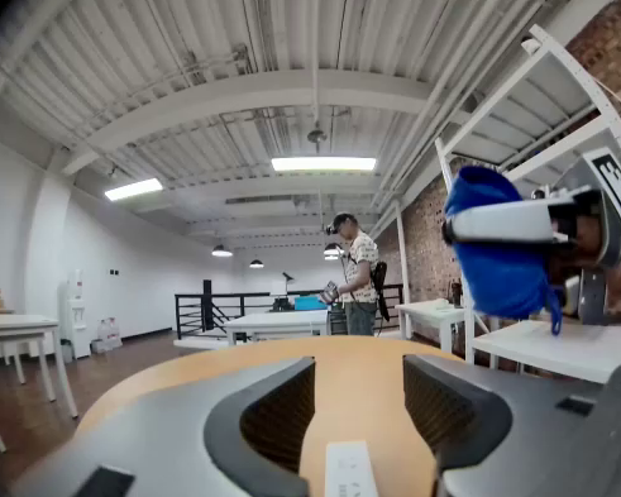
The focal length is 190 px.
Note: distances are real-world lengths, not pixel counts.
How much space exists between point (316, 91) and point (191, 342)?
11.004ft

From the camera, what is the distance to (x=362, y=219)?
3.924 m

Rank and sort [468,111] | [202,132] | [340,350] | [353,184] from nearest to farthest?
[340,350] < [468,111] < [202,132] < [353,184]

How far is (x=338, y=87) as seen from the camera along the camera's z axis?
1331 mm

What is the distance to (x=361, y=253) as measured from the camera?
1393 mm

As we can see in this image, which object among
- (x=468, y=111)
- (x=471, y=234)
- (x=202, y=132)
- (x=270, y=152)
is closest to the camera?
(x=471, y=234)

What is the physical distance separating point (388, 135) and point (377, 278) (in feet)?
6.103

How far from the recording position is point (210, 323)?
308.5 cm

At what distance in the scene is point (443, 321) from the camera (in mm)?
1004

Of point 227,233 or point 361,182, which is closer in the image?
point 361,182

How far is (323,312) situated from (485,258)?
167.3cm

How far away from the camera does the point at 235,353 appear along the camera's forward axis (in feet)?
2.518

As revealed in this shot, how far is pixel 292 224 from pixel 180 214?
7.881ft

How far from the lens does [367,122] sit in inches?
76.44

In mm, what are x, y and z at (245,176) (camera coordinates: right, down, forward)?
(-1046, -1146, 3000)

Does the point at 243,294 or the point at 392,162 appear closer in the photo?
the point at 392,162

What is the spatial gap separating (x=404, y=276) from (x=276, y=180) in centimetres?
266.3

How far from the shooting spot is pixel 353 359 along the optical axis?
23.83 inches

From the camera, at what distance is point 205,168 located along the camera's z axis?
276.9cm

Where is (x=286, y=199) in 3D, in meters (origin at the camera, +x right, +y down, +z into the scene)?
(-0.408, -0.819, 3.191)

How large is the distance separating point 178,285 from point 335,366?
171.11 inches

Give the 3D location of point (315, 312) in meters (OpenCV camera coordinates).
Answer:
(0.035, 0.584, 1.674)

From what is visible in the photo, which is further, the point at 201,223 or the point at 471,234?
the point at 201,223
